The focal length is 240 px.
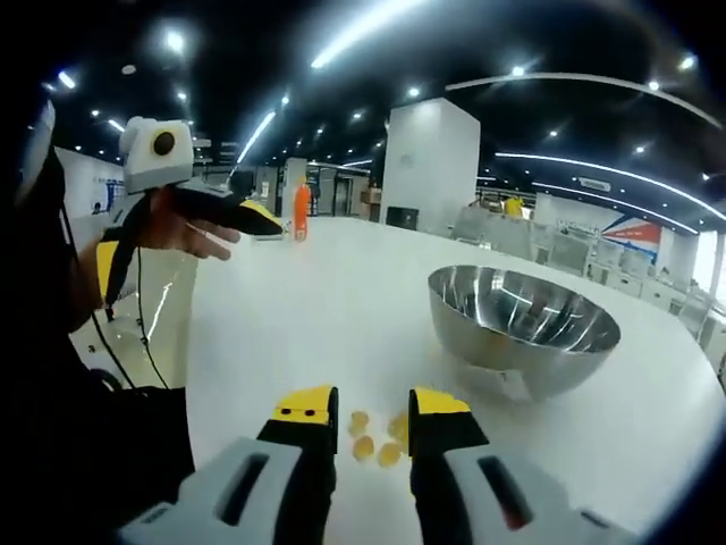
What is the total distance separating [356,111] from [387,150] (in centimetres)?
111.7

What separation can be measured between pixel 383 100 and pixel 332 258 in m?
3.76

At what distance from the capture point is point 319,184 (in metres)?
5.84

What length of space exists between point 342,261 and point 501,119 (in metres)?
4.06

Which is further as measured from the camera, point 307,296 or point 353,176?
point 353,176

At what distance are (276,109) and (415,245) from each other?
4384mm

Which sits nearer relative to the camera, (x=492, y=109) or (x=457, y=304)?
(x=457, y=304)

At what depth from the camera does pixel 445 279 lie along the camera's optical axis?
0.25m

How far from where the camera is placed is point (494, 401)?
175 mm

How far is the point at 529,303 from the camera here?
0.761 ft

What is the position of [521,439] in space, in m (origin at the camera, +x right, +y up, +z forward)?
(0.116, -0.130, 0.127)

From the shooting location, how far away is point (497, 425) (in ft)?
0.48

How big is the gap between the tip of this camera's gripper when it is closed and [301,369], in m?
0.12

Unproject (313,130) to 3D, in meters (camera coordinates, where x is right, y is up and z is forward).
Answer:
(-1.337, 3.213, 4.525)

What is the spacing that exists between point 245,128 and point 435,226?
4.82 meters

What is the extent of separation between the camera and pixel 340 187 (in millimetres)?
5711

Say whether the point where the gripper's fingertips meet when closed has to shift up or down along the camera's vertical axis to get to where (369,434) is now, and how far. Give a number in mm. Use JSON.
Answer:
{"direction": "down", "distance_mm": 59}

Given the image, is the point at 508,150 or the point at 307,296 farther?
the point at 508,150

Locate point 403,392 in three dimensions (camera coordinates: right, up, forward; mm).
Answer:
(26, -103, 190)

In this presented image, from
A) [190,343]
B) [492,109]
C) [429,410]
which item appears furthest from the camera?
[492,109]

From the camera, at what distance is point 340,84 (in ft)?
8.93

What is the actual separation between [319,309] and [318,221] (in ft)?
4.30

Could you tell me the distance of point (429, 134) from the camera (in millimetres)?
2805

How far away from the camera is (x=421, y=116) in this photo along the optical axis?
2.84 m

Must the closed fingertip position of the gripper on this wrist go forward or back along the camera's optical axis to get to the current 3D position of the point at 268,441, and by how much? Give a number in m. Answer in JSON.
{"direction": "back", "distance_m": 0.072}

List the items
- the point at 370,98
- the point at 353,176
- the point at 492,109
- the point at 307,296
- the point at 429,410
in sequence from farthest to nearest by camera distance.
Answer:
1. the point at 353,176
2. the point at 370,98
3. the point at 492,109
4. the point at 307,296
5. the point at 429,410

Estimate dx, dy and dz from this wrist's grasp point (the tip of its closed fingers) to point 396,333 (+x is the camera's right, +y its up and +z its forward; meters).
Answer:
(0.017, -0.018, 0.161)
